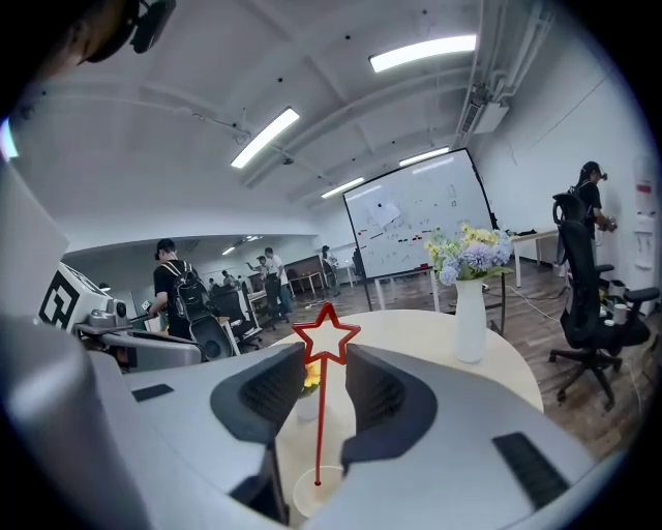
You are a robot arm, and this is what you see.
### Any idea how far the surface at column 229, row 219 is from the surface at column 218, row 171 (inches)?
41.7 inches

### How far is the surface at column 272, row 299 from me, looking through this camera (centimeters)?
300.2 centimeters

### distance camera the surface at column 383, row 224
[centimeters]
130.5 centimeters

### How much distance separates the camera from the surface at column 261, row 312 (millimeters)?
3249 millimeters

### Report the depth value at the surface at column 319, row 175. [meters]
3.742 meters

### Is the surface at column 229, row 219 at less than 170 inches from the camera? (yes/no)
Yes

